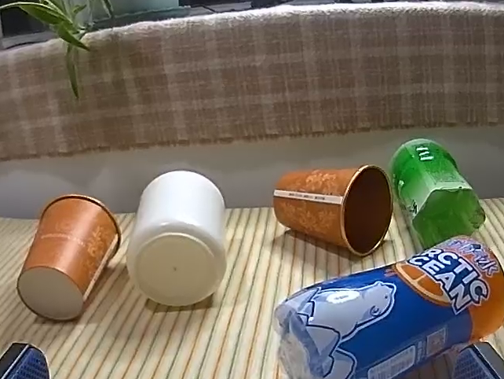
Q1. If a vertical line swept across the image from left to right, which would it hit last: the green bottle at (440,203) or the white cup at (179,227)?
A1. the green bottle

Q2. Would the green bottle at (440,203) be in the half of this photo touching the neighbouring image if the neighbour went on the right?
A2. yes

